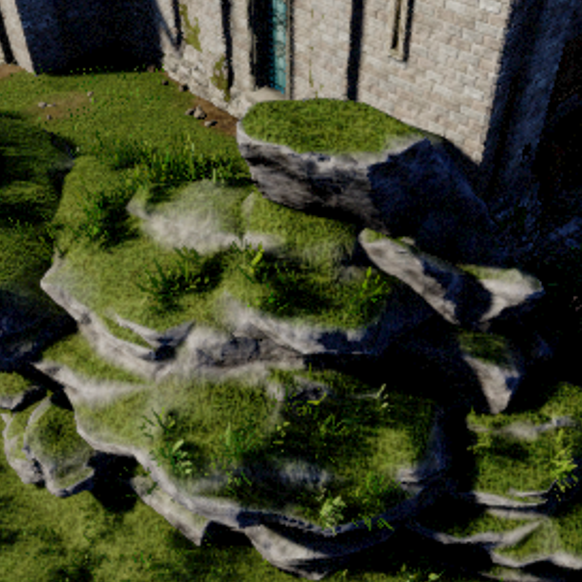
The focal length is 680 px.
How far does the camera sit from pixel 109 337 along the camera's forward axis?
11.0 meters

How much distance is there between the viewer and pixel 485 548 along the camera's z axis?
11775 mm

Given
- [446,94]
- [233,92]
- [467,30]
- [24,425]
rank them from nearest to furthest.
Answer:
[467,30], [446,94], [24,425], [233,92]

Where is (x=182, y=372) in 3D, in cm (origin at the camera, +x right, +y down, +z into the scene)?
(-178, 125, 1102)

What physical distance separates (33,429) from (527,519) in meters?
8.51

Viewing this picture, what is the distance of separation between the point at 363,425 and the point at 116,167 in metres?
7.24

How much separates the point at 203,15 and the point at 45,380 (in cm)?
894

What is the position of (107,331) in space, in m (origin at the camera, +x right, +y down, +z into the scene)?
(-3.00, 0.62, 11.01)

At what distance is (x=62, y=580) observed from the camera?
1249 centimetres

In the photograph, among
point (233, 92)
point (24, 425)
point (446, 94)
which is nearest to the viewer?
point (446, 94)

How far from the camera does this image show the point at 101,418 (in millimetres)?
11522

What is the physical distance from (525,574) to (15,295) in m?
9.85

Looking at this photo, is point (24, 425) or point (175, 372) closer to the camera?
point (175, 372)

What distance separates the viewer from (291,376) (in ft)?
36.2

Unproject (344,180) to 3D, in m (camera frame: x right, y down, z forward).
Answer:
(0.75, -1.65, 9.88)

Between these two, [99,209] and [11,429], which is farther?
[11,429]

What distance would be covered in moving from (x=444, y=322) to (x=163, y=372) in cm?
467

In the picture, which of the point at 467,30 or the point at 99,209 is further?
the point at 99,209

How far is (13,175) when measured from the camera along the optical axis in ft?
43.3

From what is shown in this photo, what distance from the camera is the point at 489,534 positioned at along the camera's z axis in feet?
37.6

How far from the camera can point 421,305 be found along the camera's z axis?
1125 centimetres

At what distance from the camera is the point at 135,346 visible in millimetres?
10827

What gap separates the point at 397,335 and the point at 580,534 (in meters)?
4.26
